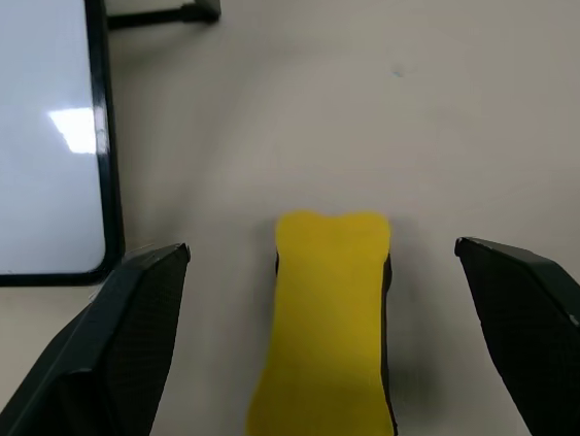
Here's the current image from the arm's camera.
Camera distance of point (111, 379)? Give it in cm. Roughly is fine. 6 centimeters
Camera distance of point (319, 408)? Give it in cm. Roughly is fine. 9 centimeters
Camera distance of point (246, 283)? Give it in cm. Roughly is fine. 12 centimeters
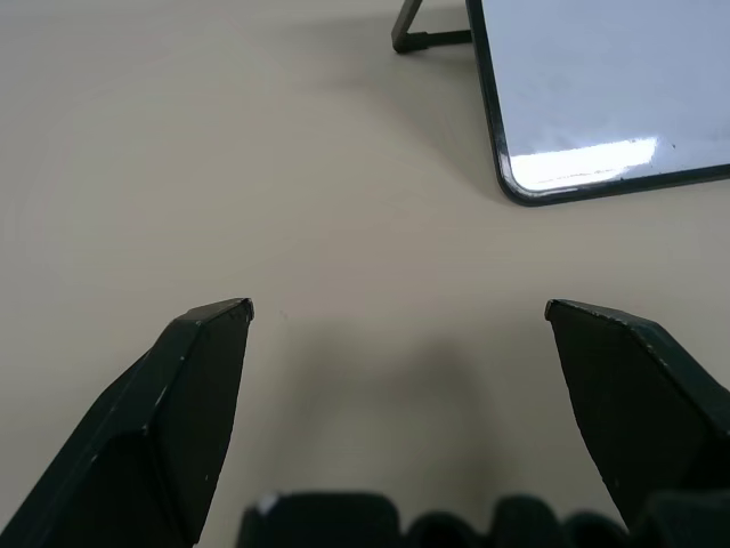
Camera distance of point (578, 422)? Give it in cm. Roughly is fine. 9 centimeters
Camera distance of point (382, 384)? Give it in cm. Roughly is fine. 12 centimeters
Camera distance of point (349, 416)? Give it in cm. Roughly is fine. 11 centimeters
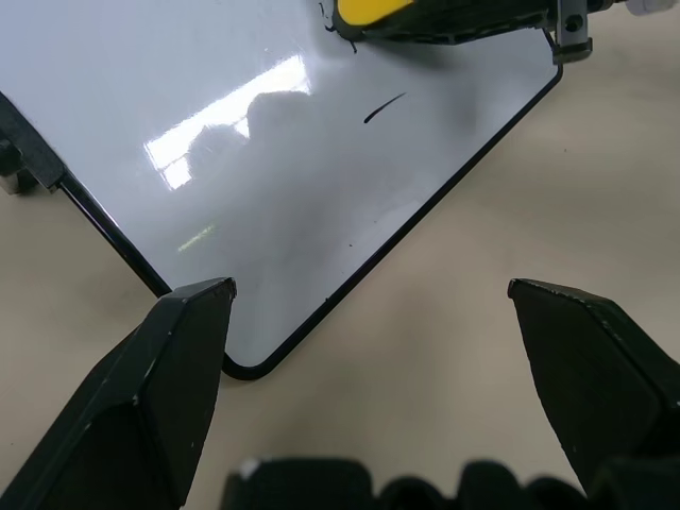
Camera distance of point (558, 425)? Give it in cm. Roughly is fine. 8 centimeters
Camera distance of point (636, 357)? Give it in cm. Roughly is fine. 6 centimeters
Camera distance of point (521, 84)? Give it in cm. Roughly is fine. 23 centimeters
